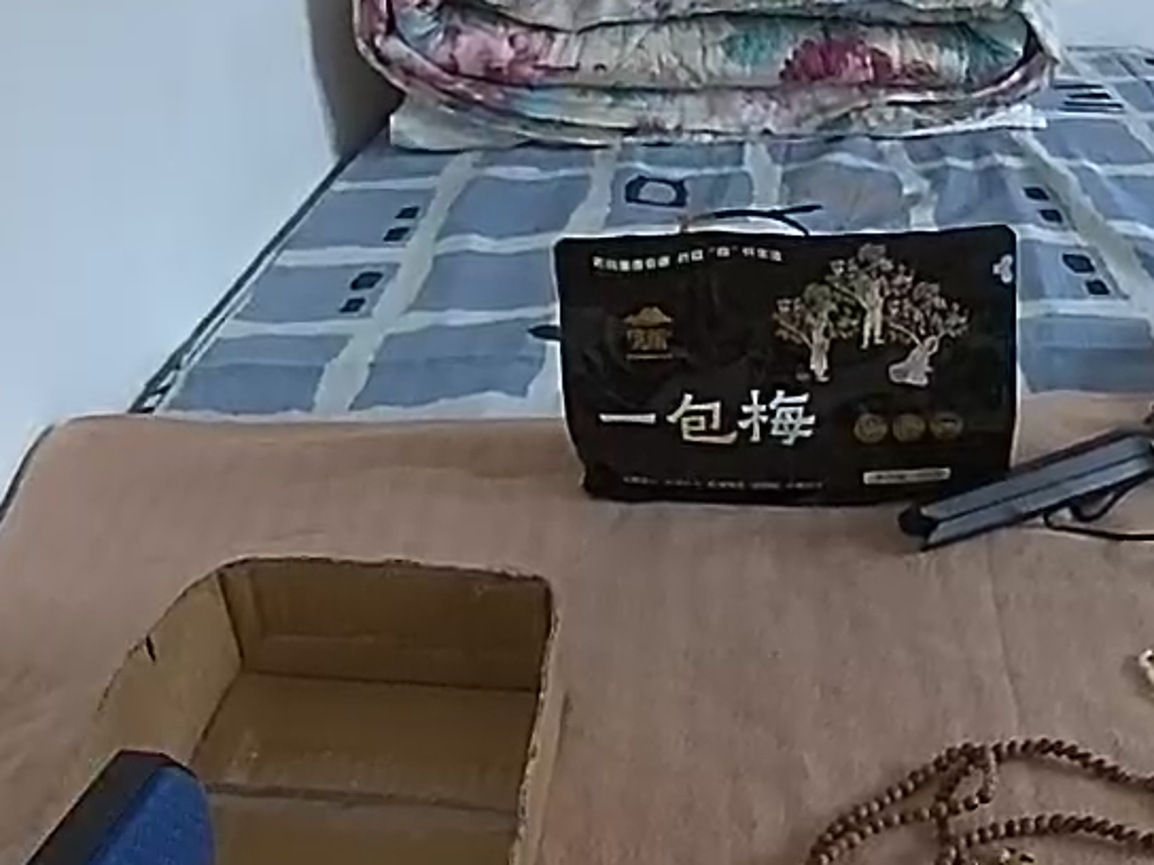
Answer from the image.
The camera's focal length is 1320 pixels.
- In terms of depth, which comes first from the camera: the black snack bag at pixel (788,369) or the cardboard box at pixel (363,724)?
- Should be the cardboard box.
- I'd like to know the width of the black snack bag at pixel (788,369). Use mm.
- 141 millimetres, roughly.
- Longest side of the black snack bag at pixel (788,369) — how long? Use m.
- My estimate is 0.234 metres.
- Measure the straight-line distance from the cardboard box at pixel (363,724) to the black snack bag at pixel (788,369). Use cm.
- Approximately 27.7 centimetres.
